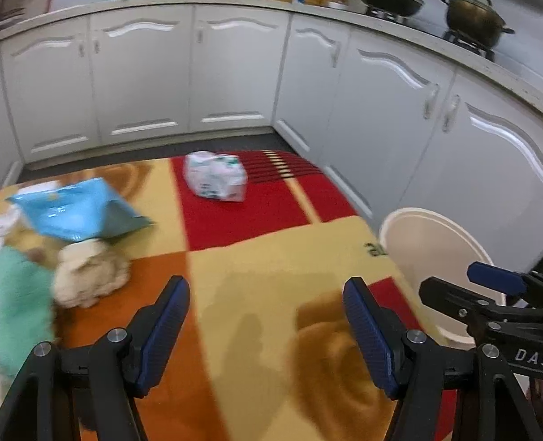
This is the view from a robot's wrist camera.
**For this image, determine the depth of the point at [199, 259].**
22.5 cm

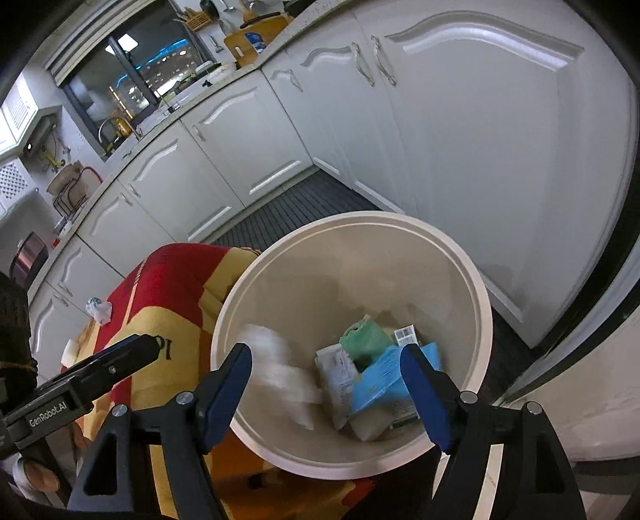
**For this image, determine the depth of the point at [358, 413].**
33.4 cm

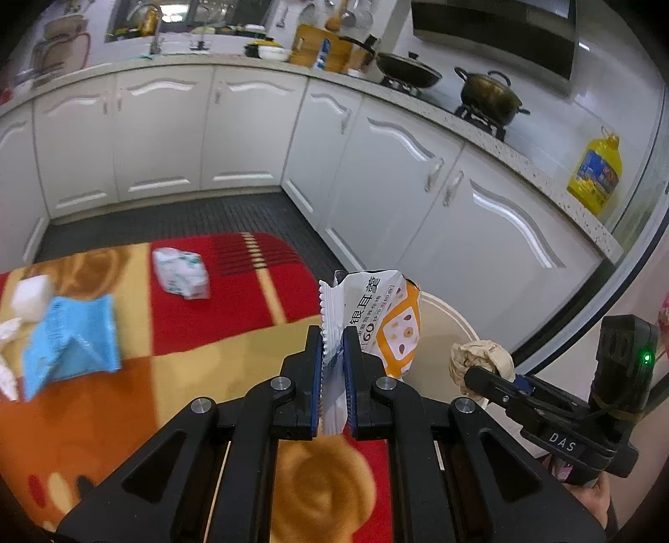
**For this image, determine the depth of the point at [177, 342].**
19.8 cm

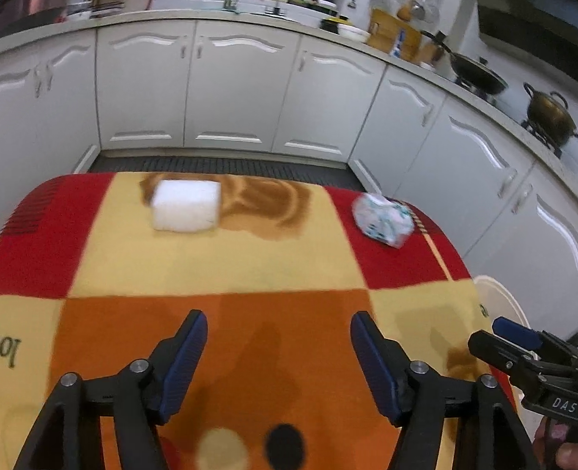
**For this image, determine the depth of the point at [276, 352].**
16.4 cm

